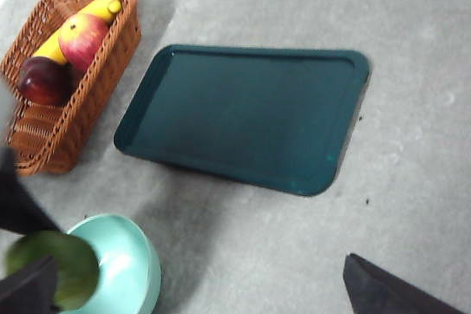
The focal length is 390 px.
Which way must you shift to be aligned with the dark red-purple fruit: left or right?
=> left
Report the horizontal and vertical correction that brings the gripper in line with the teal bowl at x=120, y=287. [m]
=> 0.081 left and 0.176 down
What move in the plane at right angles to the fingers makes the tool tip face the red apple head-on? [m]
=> 0.147 left and 0.049 up
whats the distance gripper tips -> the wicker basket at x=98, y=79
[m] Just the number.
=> 0.415
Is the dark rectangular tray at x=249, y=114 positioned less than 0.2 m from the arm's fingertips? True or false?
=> false
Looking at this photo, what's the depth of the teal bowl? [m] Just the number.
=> 0.392
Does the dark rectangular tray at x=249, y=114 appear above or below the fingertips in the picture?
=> above
